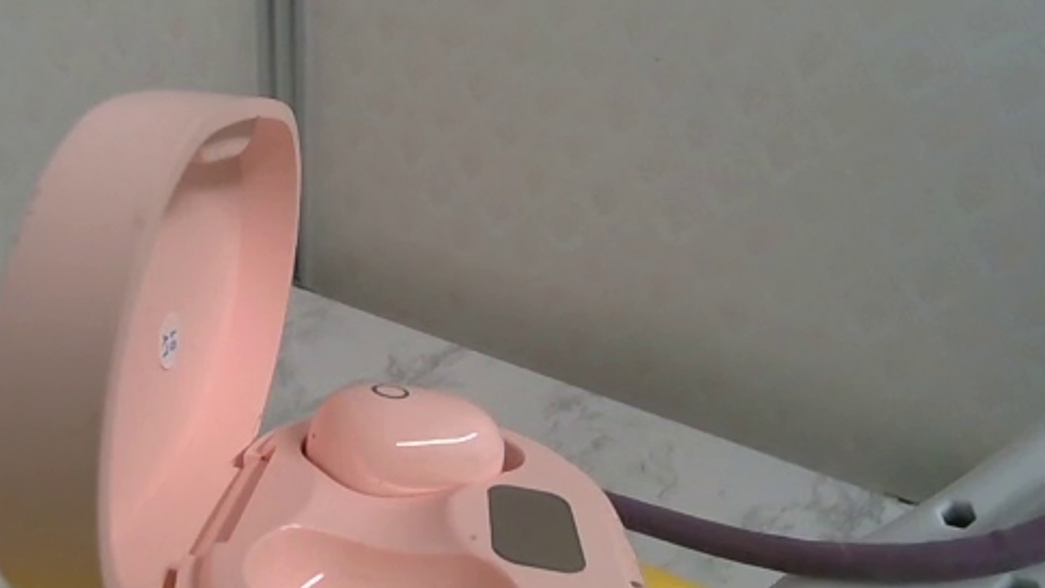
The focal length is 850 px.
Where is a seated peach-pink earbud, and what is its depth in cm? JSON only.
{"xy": [397, 440], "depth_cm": 8.9}
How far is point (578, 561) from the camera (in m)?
0.08
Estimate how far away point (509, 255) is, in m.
0.84
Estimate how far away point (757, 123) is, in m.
0.66
